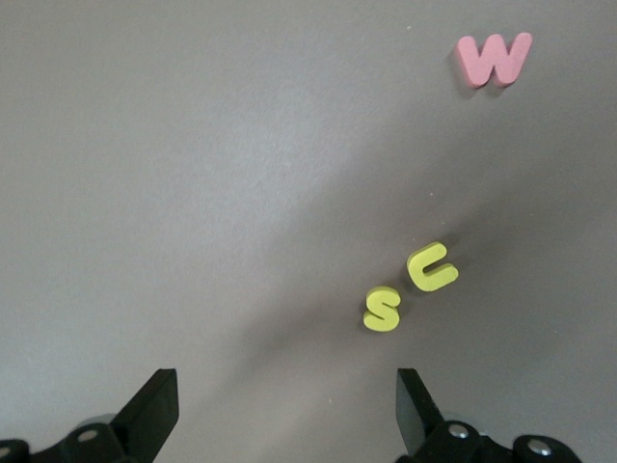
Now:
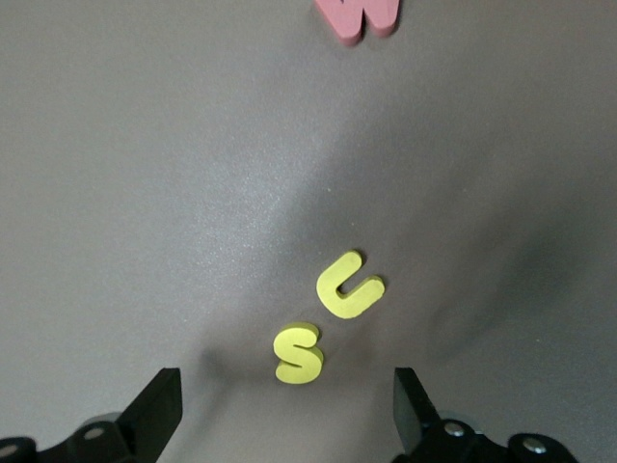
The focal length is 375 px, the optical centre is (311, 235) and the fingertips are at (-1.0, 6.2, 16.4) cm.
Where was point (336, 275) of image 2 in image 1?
[425, 258]
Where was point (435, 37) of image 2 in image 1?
[540, 96]
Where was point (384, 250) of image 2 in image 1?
[464, 247]
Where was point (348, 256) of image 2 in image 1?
[437, 246]
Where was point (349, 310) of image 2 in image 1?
[428, 285]
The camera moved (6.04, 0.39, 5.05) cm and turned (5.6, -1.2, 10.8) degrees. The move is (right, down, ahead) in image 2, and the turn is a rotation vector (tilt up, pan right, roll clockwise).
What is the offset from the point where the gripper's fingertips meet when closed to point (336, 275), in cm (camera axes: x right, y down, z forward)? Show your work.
Match in image 1: (425, 258)
Lens distortion: small
Without the rotation = (425, 258) rotated by (-5.6, 1.2, -10.8) degrees = (440, 272)
Shift in x = 440 − 336 = 104 px
Pixels from centre = 440 − 311 = 129 px
Depth = (focal length × move right − pixels from centre × move ahead) / shift = (375 × 6.04 − 129 × 5.05) / 104 = (2265 − 651.45) / 104 = 1613.55 / 104 = 15.5 cm
Right of the camera = (x − centre x) × depth / focal length = (336 − 311) × 15.5 / 375 = 1.0 cm
Down from the camera = (y − centre y) × depth / focal length = (275 − 235) × 15.5 / 375 = 1.7 cm
Offset = (right, down, depth) − fingertips = (1.0, 1.7, 15.5) − (-1.0, 6.2, 16.4) = (2.0, -4.5, -0.9) cm
Would closing now pinch that exact spot? no
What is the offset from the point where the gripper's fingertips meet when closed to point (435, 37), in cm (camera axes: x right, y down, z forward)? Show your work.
Match in image 1: (540, 96)
Lens distortion: small
Without the rotation = (540, 96) rotated by (-5.6, 1.2, -10.8) degrees = (516, 95)
Shift in x = 516 − 435 = 81 px
Pixels from centre = 516 − 311 = 205 px
Depth = (focal length × move right − pixels from centre × move ahead) / shift = (375 × 6.04 − 205 × 5.05) / 81 = (2265 − 1035.25) / 81 = 1229.75 / 81 = 15.2 cm
Right of the camera = (x − centre x) × depth / focal length = (435 − 311) × 15.2 / 375 = 5.0 cm
Down from the camera = (y − centre y) × depth / focal length = (37 − 235) × 15.2 / 375 = -8.0 cm
Offset = (right, down, depth) − fingertips = (5.0, -8.0, 15.2) − (-1.0, 6.2, 16.4) = (6.0, -14.2, -1.2) cm
Would closing now pinch that exact spot? no
